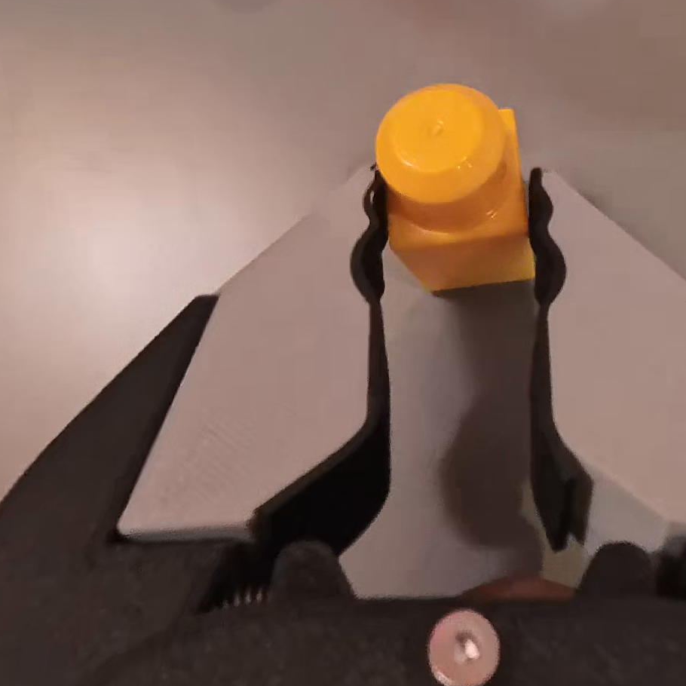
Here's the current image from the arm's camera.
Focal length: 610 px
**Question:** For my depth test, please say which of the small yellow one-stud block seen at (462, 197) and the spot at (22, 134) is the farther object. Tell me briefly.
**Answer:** The spot at (22, 134) is the farther one.

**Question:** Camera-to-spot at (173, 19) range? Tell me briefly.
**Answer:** Estimated at 0.203 m.

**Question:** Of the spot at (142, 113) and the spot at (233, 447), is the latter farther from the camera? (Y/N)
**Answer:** N.

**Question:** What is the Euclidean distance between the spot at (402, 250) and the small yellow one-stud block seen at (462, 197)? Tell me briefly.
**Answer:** Just about 0.024 m.

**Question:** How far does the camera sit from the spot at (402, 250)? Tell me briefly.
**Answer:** 0.134 m.

